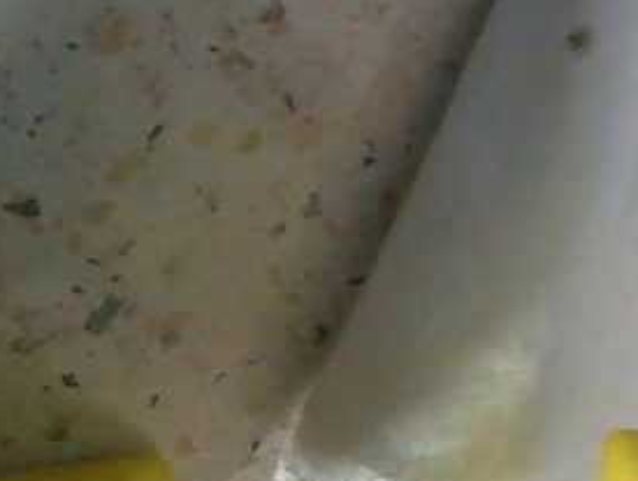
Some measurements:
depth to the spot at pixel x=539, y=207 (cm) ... 9.9
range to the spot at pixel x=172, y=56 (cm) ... 7.1
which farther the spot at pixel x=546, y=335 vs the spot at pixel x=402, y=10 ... spot at pixel x=546, y=335
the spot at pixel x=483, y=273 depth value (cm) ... 9.8
